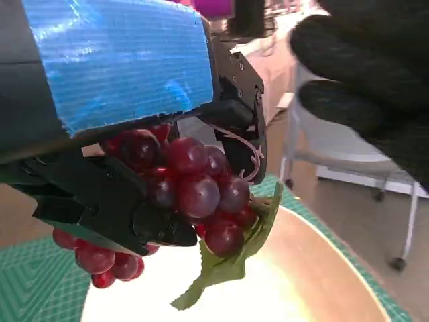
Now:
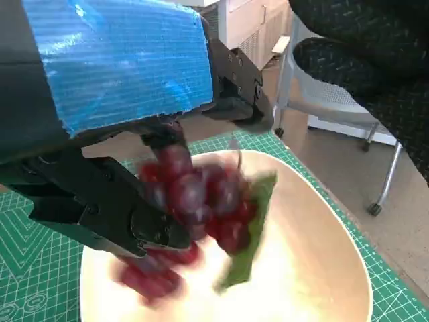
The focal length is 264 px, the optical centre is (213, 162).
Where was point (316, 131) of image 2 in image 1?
[326, 182]
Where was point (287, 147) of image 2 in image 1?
[297, 198]
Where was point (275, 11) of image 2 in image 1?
[278, 70]
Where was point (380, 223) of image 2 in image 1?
[407, 279]
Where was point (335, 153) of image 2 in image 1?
[348, 204]
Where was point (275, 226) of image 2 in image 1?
[290, 281]
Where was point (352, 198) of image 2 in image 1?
[371, 251]
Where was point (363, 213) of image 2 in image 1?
[386, 268]
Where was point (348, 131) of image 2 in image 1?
[360, 180]
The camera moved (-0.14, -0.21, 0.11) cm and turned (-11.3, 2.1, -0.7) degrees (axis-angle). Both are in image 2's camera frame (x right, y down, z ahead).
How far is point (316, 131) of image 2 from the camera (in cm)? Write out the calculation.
Same point in image 1: (326, 182)
Lens distortion: small
Corrected for the turn = (326, 182) rotated by (11.3, -2.1, 0.7) degrees = (315, 131)
Disparity in x = 315 - 316 = -1 px, too small to triangulate
Depth ≈ 176.1 cm
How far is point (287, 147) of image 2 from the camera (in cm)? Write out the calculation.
Same point in image 1: (297, 198)
Lens distortion: small
Corrected for the turn = (297, 198) rotated by (11.3, -2.1, 0.7) degrees = (286, 147)
Disparity in x = 286 - 287 = -1 px, too small to triangulate
Depth ≈ 42.8 cm
